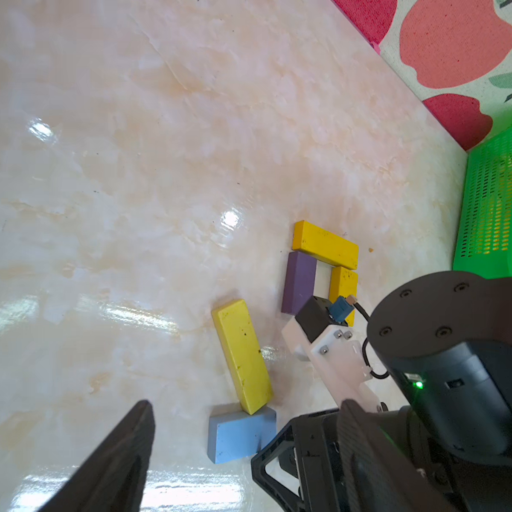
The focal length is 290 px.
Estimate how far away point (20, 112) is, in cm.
19.4
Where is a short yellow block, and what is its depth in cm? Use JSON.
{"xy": [343, 278], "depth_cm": 32.9}
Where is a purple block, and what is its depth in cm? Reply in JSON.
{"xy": [301, 274], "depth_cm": 29.4}
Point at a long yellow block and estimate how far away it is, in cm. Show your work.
Pixel: (232, 318)
Endpoints: (227, 304), (260, 407)
Size in the image = √((260 - 227)² + (407 - 304)²) = 108 px
Actual size ≈ 8.8 cm
Depth = focal length · actual size / size in the image = 290 · 8.8 / 108 = 23.6 cm
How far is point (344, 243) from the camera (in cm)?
33.5
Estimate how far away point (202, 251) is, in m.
0.253
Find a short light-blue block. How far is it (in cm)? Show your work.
Pixel: (241, 432)
Endpoints: (208, 441), (275, 428)
Size in the image = √((275 - 208)² + (441 - 428)²) = 68 px
Actual size ≈ 5.9 cm
Depth = focal length · actual size / size in the image = 290 · 5.9 / 68 = 25.2 cm
